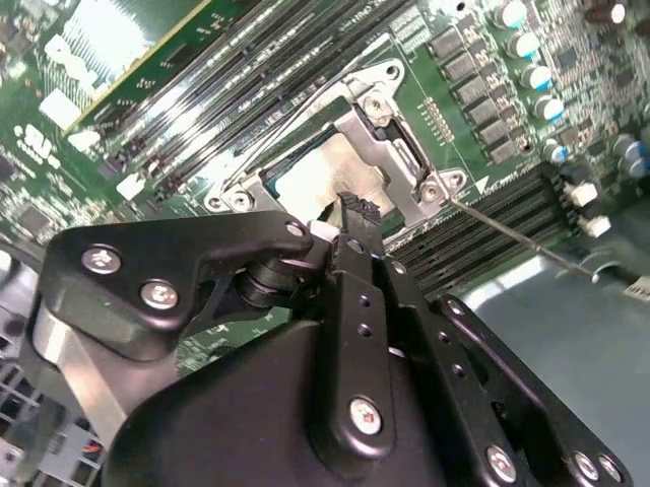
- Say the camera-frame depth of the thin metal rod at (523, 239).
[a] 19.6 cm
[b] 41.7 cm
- [a] 19.6 cm
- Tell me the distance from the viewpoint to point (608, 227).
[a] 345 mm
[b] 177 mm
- [b] 177 mm
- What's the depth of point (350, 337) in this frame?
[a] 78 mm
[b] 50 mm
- [a] 78 mm
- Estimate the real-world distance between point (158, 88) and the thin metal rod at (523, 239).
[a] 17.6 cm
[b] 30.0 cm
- [a] 17.6 cm
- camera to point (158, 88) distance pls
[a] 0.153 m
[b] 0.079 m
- [a] 0.153 m
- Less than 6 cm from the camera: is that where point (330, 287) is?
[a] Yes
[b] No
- [b] No
